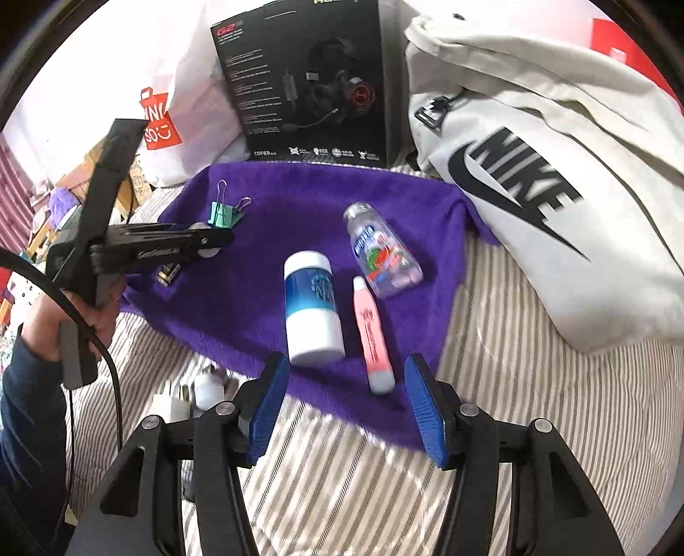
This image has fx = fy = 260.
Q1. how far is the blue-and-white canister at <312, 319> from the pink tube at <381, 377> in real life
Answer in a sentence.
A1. From the pink tube at <381, 377> to the blue-and-white canister at <312, 319> it is 5.6 cm.

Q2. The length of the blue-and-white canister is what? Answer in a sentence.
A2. The true length of the blue-and-white canister, not its pixel size, is 8.0 cm.

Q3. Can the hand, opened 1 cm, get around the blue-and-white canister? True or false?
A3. false

